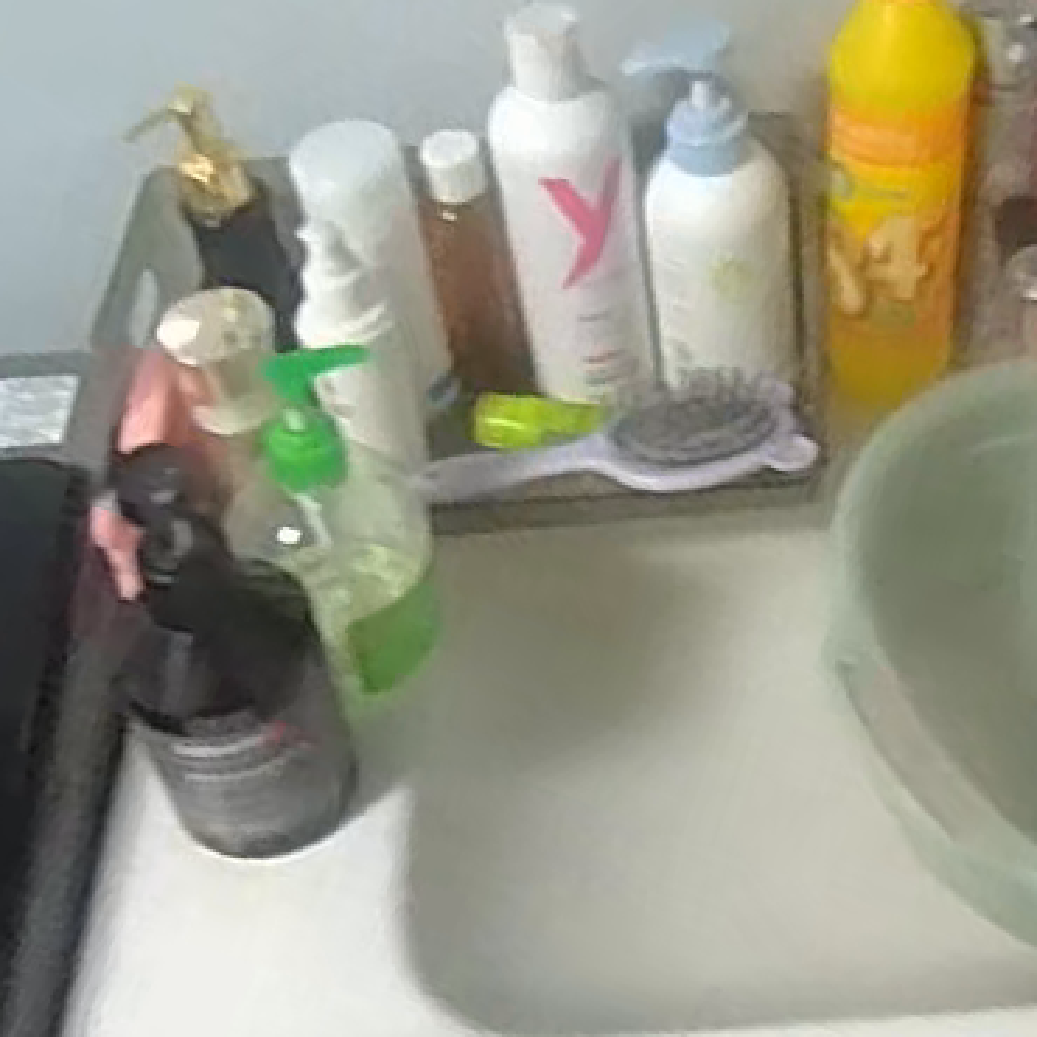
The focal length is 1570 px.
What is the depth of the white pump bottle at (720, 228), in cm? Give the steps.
Edge pixels: (695, 27), (736, 371)
True span ≈ 15.7 cm
Apparent span = √((736 − 695)² + (371 − 27)²) = 346 px
Distance = focal length × true span / apparent span = 1570 × 15.7 / 346 = 71.2 cm
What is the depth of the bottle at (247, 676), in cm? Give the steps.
Edge pixels: (148, 445), (284, 854)
True span ≈ 16.2 cm
Apparent span = √((284 − 148)² + (854 − 445)²) = 431 px
Distance = focal length × true span / apparent span = 1570 × 16.2 / 431 = 59.0 cm
